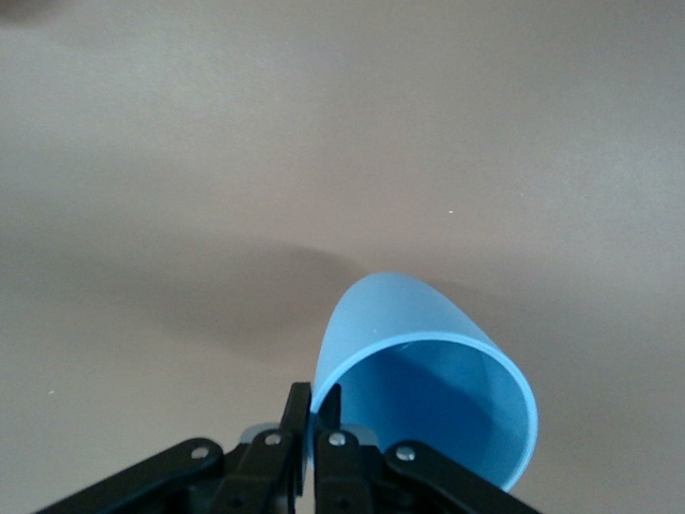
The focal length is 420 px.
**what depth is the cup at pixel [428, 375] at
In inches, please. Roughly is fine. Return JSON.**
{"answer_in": 9}

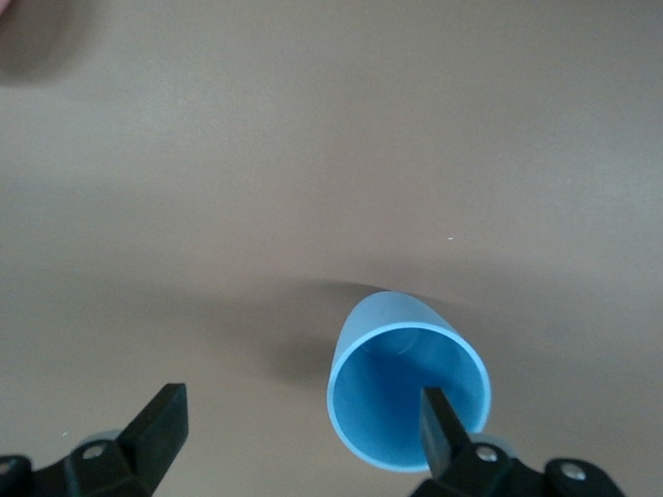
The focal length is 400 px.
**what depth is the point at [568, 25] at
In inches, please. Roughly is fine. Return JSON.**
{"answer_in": 10}

